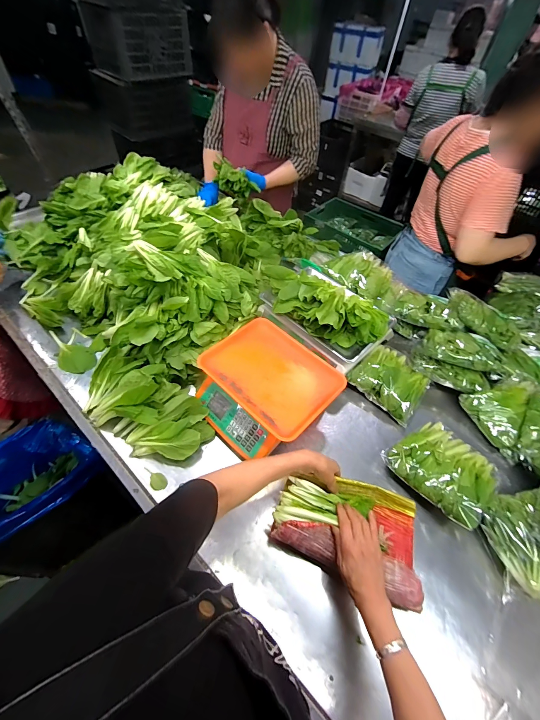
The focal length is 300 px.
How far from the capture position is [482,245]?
0.956 m

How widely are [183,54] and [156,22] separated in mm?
179

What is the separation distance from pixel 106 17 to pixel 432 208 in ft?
5.886

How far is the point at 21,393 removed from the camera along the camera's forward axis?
1.048 meters

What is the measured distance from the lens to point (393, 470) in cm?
67.0

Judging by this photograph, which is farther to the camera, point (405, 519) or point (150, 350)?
point (150, 350)

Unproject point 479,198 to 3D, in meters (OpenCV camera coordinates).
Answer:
(0.636, -0.490, 0.905)

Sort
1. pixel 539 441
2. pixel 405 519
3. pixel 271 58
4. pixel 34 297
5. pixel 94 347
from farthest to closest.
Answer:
pixel 271 58
pixel 34 297
pixel 94 347
pixel 539 441
pixel 405 519

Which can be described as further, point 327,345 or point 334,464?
point 327,345

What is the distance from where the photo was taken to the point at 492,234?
95.0 centimetres

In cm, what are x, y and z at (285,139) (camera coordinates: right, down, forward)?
(6.4, -88.0, 119.2)

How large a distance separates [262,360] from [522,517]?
61.2cm

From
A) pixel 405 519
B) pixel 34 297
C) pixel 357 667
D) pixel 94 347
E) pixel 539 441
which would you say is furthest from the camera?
pixel 34 297

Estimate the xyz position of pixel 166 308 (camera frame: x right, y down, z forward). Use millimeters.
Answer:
(-274, -135, 786)

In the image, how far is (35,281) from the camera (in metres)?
0.979

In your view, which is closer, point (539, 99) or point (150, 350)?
point (150, 350)

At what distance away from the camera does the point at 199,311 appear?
799 mm

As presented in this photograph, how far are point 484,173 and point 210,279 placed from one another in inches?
33.97

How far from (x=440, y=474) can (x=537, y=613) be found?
0.857 feet

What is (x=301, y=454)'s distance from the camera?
1.833ft

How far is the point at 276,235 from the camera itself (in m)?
1.168

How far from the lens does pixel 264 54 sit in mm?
1107

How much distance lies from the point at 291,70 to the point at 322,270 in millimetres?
744
